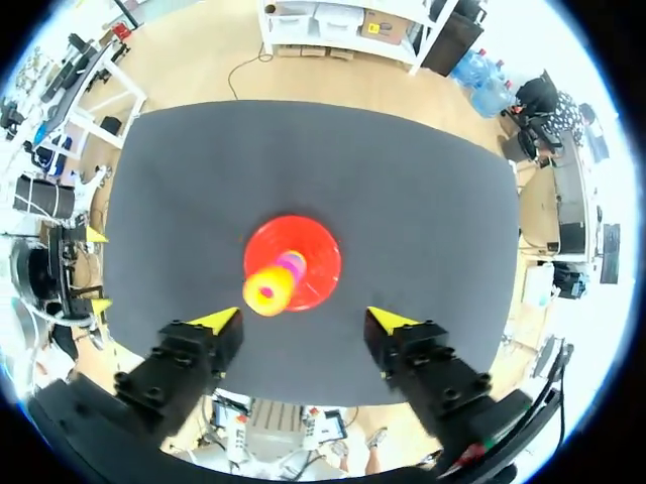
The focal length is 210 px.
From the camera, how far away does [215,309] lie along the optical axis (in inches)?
15.02

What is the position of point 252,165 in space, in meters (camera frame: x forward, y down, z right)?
(0.393, -0.137, -0.114)

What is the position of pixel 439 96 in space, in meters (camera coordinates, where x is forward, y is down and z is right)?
(1.099, -1.021, 0.941)

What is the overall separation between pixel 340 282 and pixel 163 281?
0.38 meters

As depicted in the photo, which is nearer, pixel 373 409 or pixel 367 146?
pixel 367 146

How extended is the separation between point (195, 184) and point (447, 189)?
1.783 ft

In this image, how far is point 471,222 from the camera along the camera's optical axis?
39.5 cm

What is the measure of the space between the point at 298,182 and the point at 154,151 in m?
0.38

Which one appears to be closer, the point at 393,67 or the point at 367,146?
the point at 367,146

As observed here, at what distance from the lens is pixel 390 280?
38.7cm

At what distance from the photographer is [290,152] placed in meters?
0.40

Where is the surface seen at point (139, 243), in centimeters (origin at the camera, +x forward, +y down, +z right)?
(38.3, 1.9, -40.1)

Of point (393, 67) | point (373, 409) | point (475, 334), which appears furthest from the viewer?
point (393, 67)

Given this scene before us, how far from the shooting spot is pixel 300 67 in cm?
113.9

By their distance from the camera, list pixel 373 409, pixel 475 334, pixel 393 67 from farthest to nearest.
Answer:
pixel 393 67 → pixel 373 409 → pixel 475 334

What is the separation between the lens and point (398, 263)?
389 mm

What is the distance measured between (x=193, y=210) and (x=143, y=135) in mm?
300

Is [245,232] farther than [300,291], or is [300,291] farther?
[245,232]

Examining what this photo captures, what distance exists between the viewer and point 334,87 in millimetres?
1121

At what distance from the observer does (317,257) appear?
366mm

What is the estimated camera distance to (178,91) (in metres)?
1.15

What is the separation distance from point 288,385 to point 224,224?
14.42 inches

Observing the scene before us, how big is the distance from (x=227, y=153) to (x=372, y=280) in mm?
385
